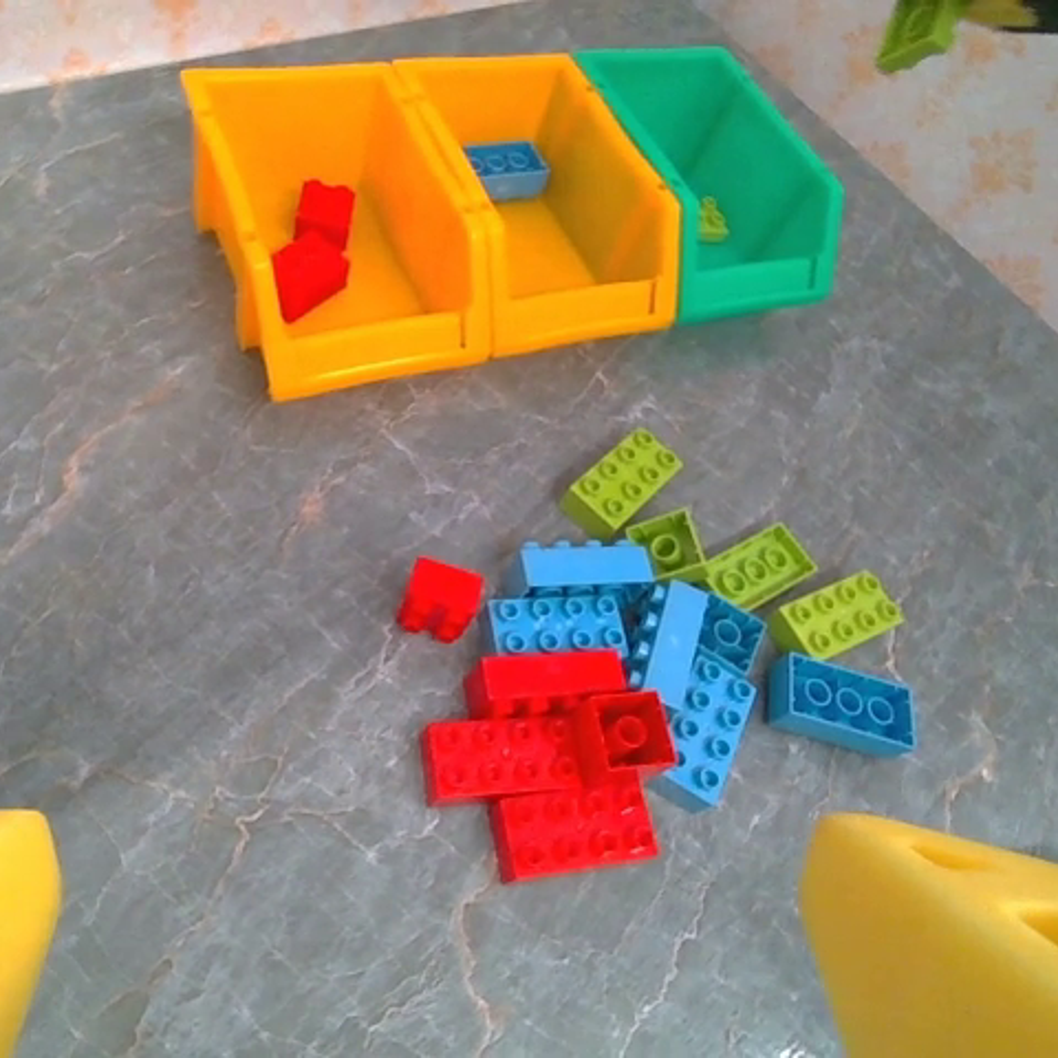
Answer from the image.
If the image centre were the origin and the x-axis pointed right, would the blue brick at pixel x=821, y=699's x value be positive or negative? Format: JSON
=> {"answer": "positive"}
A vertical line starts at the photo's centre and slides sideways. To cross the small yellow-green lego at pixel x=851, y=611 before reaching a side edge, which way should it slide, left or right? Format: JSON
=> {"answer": "right"}
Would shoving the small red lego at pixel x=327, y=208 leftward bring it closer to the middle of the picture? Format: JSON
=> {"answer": "no"}
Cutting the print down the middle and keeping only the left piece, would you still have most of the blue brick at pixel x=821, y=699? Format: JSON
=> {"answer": "no"}
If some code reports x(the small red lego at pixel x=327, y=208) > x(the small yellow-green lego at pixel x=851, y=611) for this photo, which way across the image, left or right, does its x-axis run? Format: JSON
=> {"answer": "left"}
